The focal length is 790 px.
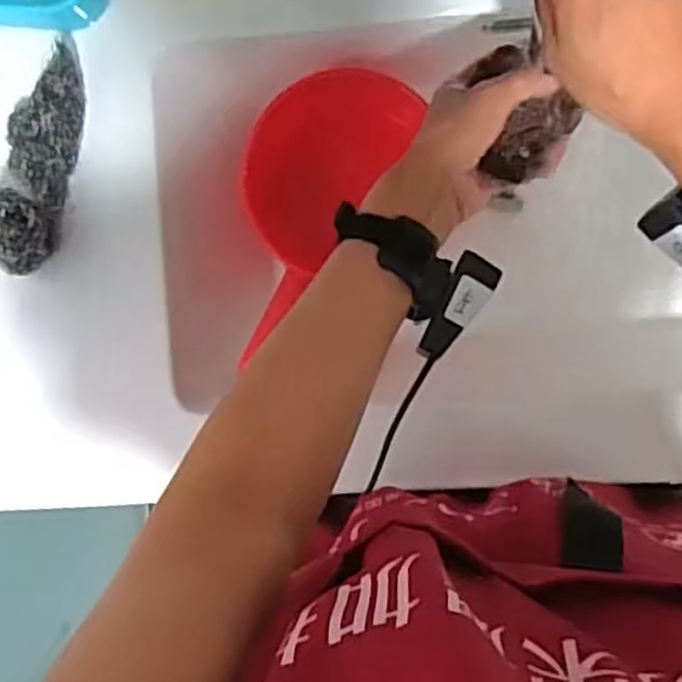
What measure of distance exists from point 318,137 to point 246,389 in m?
0.32

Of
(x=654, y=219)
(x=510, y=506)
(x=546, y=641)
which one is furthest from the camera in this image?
(x=510, y=506)

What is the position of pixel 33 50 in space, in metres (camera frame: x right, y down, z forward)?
(-0.260, -0.245, 0.671)

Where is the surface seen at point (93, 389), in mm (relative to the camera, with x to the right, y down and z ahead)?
(-222, 43, 705)

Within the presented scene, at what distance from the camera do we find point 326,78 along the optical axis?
0.66 metres

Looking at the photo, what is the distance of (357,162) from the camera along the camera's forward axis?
2.214ft

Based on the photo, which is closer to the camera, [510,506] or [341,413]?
[341,413]

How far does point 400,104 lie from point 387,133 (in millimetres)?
25

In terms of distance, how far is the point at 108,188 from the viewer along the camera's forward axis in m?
0.67

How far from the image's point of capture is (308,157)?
671 mm

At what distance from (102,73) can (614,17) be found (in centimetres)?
41.9

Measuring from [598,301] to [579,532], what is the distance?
315 mm

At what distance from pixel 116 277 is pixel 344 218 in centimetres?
29.0

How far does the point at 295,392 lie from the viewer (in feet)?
1.36

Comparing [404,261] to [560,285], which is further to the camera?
[560,285]

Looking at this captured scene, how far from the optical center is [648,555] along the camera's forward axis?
46.4 cm

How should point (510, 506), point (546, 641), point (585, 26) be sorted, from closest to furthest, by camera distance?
point (546, 641)
point (585, 26)
point (510, 506)

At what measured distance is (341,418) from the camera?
43.1 centimetres

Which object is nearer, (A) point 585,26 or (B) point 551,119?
(A) point 585,26

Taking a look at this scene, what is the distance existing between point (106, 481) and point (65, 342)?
0.440ft

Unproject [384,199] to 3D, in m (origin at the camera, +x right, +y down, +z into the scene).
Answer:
(0.027, -0.088, 0.493)

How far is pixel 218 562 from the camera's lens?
0.34 metres

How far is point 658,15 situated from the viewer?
0.38 meters
